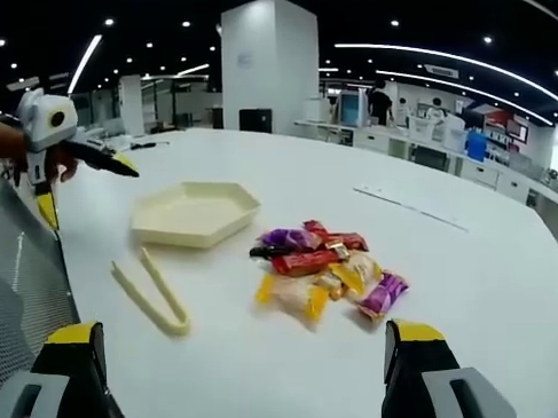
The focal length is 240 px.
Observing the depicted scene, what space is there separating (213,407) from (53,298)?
233 millimetres

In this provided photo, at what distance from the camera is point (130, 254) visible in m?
0.283

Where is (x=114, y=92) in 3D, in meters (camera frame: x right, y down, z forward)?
(-4.128, -3.141, 4.671)

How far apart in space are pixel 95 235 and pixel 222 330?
29.0 cm

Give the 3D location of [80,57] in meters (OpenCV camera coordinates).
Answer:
(-4.033, -3.380, 3.081)

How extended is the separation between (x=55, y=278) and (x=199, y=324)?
0.735 ft

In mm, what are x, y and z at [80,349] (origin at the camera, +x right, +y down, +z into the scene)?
(-71, 52, 55)

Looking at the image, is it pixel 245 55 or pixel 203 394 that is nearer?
pixel 203 394

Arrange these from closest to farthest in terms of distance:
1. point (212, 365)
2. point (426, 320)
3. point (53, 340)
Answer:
point (53, 340) → point (212, 365) → point (426, 320)

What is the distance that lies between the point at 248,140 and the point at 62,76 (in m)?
6.033

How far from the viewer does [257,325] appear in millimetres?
205

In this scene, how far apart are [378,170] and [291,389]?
76.5 cm

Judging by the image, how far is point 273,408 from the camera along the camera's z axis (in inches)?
5.16

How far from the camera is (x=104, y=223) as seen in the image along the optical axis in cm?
35.5

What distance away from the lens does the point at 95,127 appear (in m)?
4.317

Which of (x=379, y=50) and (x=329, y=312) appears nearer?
(x=329, y=312)

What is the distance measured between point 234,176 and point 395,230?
41.1cm

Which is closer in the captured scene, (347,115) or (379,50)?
(347,115)

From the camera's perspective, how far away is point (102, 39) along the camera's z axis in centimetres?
280.7

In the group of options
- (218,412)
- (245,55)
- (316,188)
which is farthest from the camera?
(245,55)

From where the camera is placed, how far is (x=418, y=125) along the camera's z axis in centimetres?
200.2

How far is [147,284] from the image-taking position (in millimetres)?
237

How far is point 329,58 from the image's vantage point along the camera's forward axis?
5.408 m
